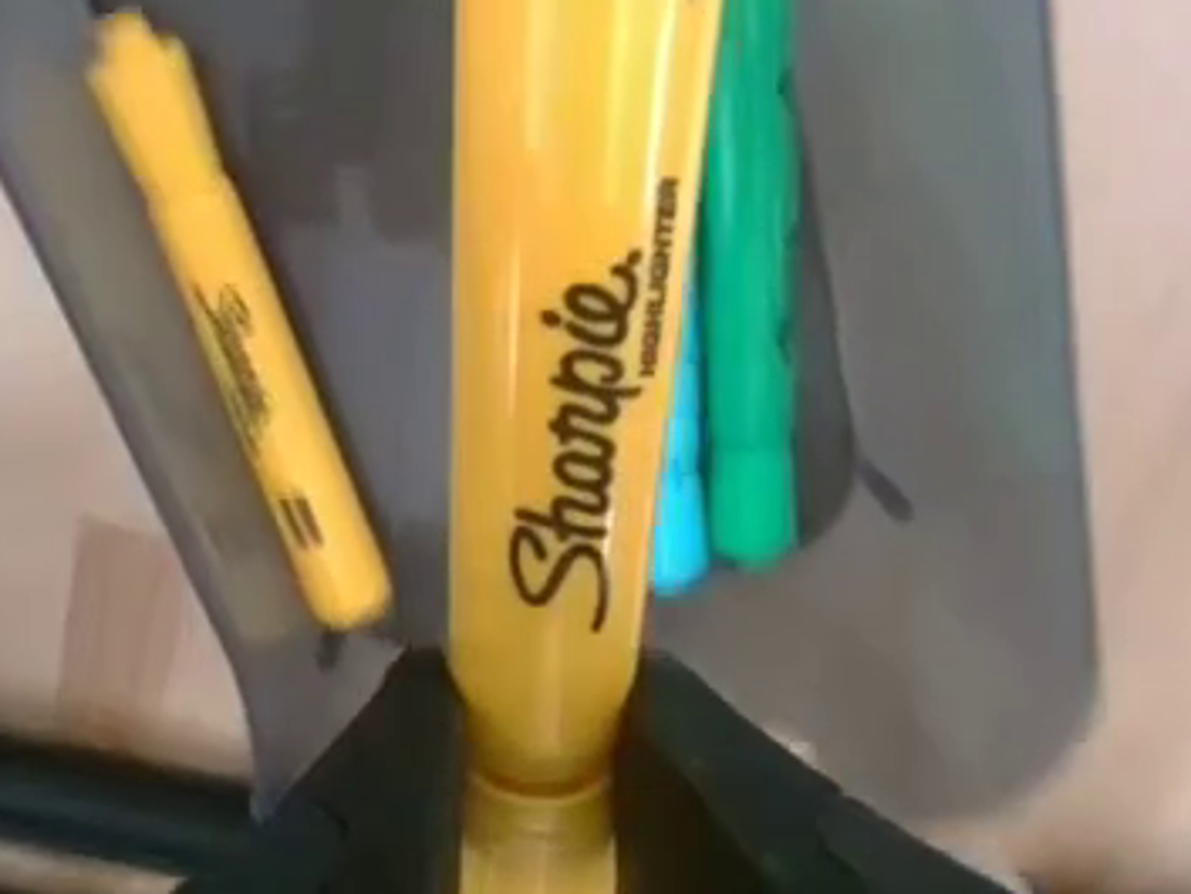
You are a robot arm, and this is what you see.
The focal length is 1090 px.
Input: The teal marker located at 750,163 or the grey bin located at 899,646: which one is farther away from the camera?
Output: grey bin
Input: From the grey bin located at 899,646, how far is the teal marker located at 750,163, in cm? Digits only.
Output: 12.4
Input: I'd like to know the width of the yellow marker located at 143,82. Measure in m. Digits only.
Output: 0.016
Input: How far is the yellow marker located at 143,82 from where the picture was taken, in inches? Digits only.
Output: 7.4
